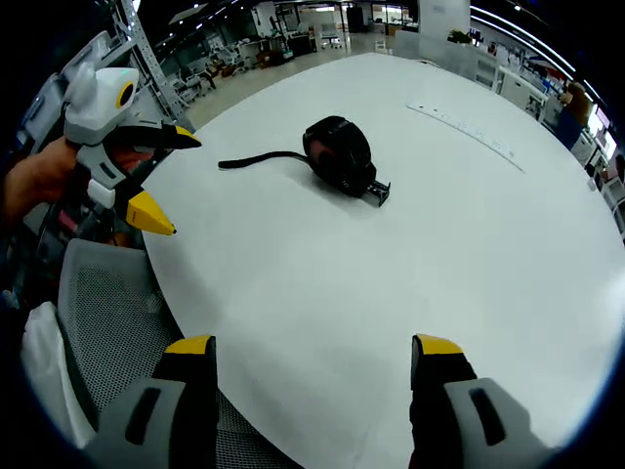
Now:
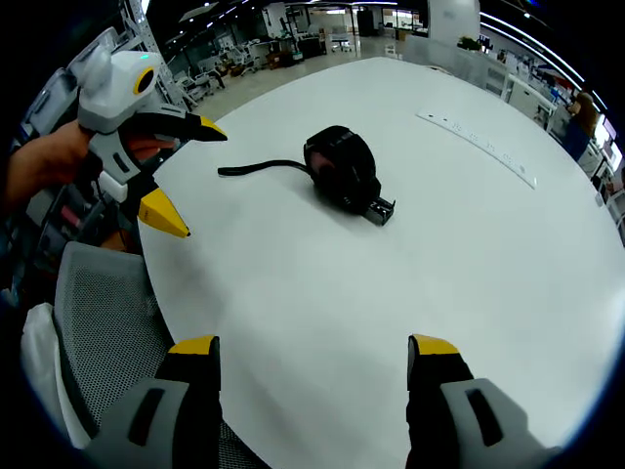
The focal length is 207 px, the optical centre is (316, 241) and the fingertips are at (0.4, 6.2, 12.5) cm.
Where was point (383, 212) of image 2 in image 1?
[380, 194]
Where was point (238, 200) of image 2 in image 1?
[238, 192]
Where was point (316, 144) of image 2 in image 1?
[315, 132]
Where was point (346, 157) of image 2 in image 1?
[343, 144]
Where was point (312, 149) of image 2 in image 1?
[312, 137]
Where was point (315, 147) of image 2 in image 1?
[314, 135]
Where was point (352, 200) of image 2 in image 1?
[350, 184]
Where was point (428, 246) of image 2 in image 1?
[423, 225]
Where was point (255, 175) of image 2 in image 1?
[255, 166]
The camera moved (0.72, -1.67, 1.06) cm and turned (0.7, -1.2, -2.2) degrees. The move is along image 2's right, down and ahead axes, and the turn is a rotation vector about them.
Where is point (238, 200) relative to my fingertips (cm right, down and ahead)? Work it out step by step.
In image 1: (238, 192)
Lens distortion: small
With the camera's turn undone = (238, 192) rotated by (-0.7, 1.2, 2.2) degrees = (245, 192)
Shift in y = 192 - 200 = -8 px, too small to triangulate
Depth ≈ 28.5 cm
Right of the camera ≈ -11.3 cm
Down from the camera ≈ -5.9 cm
From the fingertips = (right, down, depth) - fingertips = (-11.3, -5.9, 28.5) - (0.4, 6.2, 12.5) = (-11.7, -12.1, 16.0) cm
Is that point where the fingertips would close? no
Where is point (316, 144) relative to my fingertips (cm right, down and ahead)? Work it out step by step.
In image 1: (315, 132)
Lens distortion: small
With the camera's turn undone = (315, 132) rotated by (-0.7, 1.2, 2.2) degrees = (323, 135)
Shift in y = 135 - 144 = -9 px, too small to triangulate
Depth ≈ 19.6 cm
Right of the camera ≈ 0.1 cm
Down from the camera ≈ -10.0 cm
From the fingertips = (right, down, depth) - fingertips = (0.1, -10.0, 19.6) - (0.4, 6.2, 12.5) = (-0.3, -16.2, 7.1) cm
Is that point where the fingertips would close? no
